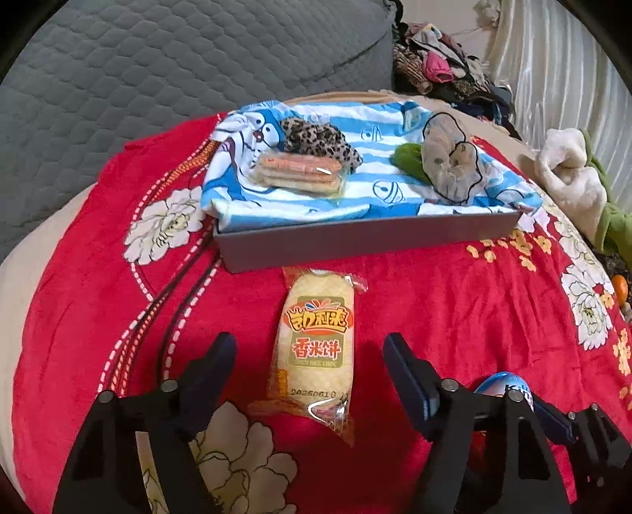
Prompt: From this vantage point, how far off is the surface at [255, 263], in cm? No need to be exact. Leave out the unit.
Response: 17

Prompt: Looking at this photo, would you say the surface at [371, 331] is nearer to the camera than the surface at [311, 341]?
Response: No.

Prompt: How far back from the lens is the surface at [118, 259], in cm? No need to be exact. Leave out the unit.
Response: 17

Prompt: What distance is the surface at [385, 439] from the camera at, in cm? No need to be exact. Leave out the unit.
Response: 10

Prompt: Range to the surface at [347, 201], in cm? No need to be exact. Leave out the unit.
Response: 22

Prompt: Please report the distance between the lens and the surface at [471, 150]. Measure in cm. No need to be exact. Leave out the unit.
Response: 21

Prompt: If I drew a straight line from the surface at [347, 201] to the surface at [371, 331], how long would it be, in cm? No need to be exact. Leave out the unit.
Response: 13

